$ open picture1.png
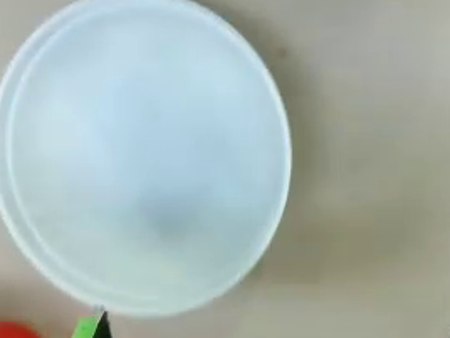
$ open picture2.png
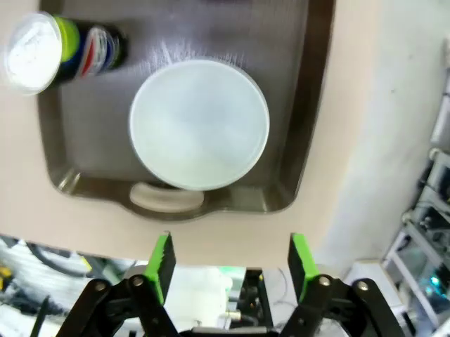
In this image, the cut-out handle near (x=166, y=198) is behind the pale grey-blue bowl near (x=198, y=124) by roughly 3.8 centimetres.
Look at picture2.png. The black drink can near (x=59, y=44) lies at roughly 10.5 centimetres from the camera.
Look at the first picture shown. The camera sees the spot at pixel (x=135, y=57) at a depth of 23.9 centimetres.
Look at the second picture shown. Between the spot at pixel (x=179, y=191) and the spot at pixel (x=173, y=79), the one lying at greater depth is the spot at pixel (x=179, y=191).
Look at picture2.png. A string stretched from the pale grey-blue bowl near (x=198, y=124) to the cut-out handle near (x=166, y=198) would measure 9.7 centimetres.
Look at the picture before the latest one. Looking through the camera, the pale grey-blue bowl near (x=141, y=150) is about 25.7 centimetres away.
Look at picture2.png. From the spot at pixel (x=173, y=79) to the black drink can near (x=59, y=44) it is 11.7 centimetres.
